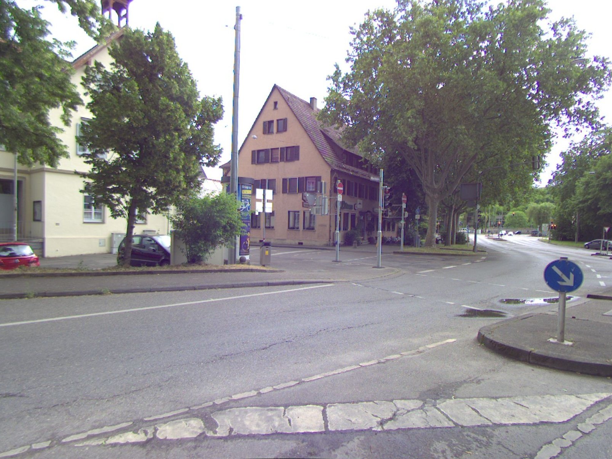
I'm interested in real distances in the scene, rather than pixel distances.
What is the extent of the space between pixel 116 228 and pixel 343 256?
45.9ft

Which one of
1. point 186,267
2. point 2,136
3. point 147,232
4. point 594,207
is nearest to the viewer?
point 186,267

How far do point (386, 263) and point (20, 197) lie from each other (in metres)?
20.4

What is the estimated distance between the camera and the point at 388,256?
73.2 ft

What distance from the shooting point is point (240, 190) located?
18.1 metres

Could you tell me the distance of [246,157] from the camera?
37.1m

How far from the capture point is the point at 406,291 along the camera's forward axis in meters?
9.58

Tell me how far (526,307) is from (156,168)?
31.1ft

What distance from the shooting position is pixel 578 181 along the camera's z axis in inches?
2534

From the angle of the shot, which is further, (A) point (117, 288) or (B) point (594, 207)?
(B) point (594, 207)

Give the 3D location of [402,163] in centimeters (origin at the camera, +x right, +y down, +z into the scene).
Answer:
(858, -570, 3415)

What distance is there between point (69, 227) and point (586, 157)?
3257 inches

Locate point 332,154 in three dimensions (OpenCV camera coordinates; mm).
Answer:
(2402, -6666, 35097)

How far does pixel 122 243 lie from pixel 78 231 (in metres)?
12.3

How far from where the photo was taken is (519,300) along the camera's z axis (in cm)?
882

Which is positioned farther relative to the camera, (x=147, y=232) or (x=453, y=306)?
(x=147, y=232)

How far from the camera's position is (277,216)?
3519cm

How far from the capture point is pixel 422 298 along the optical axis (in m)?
8.69

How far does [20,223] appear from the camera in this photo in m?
20.8

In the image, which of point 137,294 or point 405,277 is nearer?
point 137,294

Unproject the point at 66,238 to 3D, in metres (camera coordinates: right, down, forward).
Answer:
(-13.44, 0.47, 20.54)

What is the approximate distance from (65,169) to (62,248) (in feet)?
13.8

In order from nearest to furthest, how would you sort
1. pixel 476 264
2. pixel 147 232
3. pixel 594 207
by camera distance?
pixel 476 264 < pixel 147 232 < pixel 594 207
